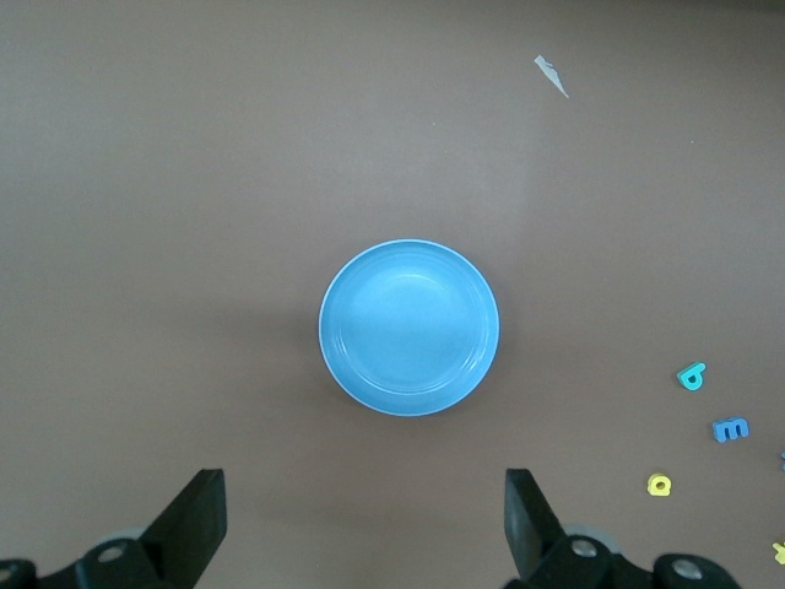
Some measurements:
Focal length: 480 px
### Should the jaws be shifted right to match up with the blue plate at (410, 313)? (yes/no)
yes

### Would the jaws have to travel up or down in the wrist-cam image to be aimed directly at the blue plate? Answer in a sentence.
Camera frame says up.

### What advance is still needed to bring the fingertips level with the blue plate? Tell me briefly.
Something like 37.5 cm.

